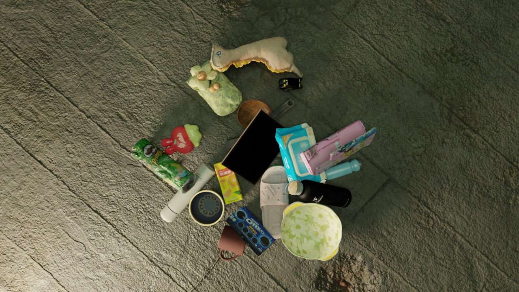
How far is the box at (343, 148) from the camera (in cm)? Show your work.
Edge pixels: (306, 168), (376, 128)
Real size parallel to the image plane ≈ 24.0 cm
Apparent size = √((376 - 306)² + (168 - 128)²) = 81 px
Focal length ≈ 370 px
Depth = focal length × real size / apparent size = 370 × 24.0 / 81 = 109.6 cm
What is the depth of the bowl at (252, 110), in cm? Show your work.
Edge pixels: (237, 120), (266, 104)
Real size parallel to the image plane ≈ 10.6 cm
Apparent size = √((266 - 237)² + (120 - 104)²) = 33 px
Depth = focal length × real size / apparent size = 370 × 10.6 / 33 = 118.8 cm
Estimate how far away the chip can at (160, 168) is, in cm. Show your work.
Edge pixels: (135, 144), (191, 186)
Real size parallel to the image plane ≈ 22.2 cm
Apparent size = √((191 - 135)² + (186 - 144)²) = 70 px
Depth = focal length × real size / apparent size = 370 × 22.2 / 70 = 117.3 cm
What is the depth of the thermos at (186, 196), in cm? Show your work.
Edge pixels: (210, 166), (163, 219)
Real size parallel to the image plane ≈ 22.9 cm
Apparent size = √((210 - 163)² + (219 - 166)²) = 71 px
Depth = focal length × real size / apparent size = 370 × 22.9 / 71 = 119.3 cm
